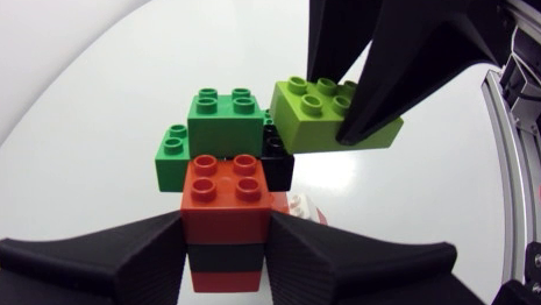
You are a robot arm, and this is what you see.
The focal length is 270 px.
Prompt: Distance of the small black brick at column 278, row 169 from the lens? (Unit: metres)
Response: 0.115 m

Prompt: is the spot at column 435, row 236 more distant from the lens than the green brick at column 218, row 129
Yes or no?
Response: Yes

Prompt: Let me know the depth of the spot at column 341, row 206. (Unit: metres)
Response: 0.249 m

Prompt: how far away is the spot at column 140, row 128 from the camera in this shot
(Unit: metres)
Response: 0.332 m

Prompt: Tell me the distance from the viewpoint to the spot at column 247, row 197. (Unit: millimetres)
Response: 89 mm

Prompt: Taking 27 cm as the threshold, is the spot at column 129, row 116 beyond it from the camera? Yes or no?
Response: Yes

